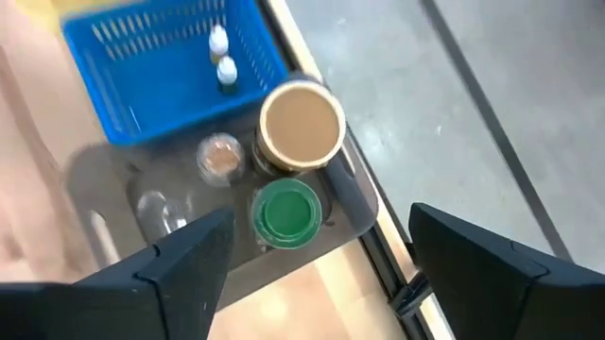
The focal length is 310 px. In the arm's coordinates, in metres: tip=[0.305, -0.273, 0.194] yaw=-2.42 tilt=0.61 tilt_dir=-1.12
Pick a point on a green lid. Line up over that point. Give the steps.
Green lid: at (286, 206)
Where the gripper would land: (291, 228)
Gap right in the image ≈ -0.004 m
Gap up in the image ≈ 0.014 m
Image right, in the arm's axes = (cos(yaw), sin(yaw)) = (cos(-2.42), sin(-2.42)) = (-0.751, -0.661)
Image up, in the arm's axes = (-sin(yaw), cos(yaw)) = (0.661, -0.751)
Move = gap right × image right + gap up × image up = -0.004 × (-0.751, -0.661) + 0.014 × (0.661, -0.751) = (0.012, -0.008) m
Goal = tip + move = (0.305, -0.273) + (0.012, -0.008) = (0.317, -0.281) m
Length of the move = √(0.012² + (-0.008)²) = 0.014 m
Lined up before moving (within 0.02 m)? 0.014 < 0.02, so yes
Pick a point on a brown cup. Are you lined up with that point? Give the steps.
Brown cup: at (301, 122)
Where the gripper would land: (291, 228)
Gap right in the image ≈ 0.004 m
Gap up in the image ≈ 0.070 m
Image right, in the arm's axes = (cos(yaw), sin(yaw)) = (cos(-2.42), sin(-2.42)) = (-0.751, -0.661)
Image up, in the arm's axes = (-sin(yaw), cos(yaw)) = (0.661, -0.751)
Move = gap right × image right + gap up × image up = 0.004 × (-0.751, -0.661) + 0.070 × (0.661, -0.751) = (0.043, -0.055) m
Goal = tip + move = (0.305, -0.273) + (0.043, -0.055) = (0.348, -0.328) m
Length of the move = √(0.043² + (-0.055)²) = 0.070 m
Lined up (within 0.02 m)? 0.070 ≥ 0.02, so no
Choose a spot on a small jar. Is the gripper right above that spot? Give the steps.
Small jar: at (228, 69)
Where the gripper would land: (291, 228)
Gap right in the image ≈ -0.050 m
Gap up in the image ≈ 0.141 m
Image right, in the arm's axes = (cos(yaw), sin(yaw)) = (cos(-2.42), sin(-2.42)) = (-0.751, -0.661)
Image up, in the arm's axes = (-sin(yaw), cos(yaw)) = (0.661, -0.751)
Move = gap right × image right + gap up × image up = -0.050 × (-0.751, -0.661) + 0.141 × (0.661, -0.751) = (0.131, -0.073) m
Goal = tip + move = (0.305, -0.273) + (0.131, -0.073) = (0.436, -0.346) m
Length of the move = √(0.131² + (-0.073)²) = 0.150 m
Lined up (within 0.02 m)? 0.150 ≥ 0.02, so no
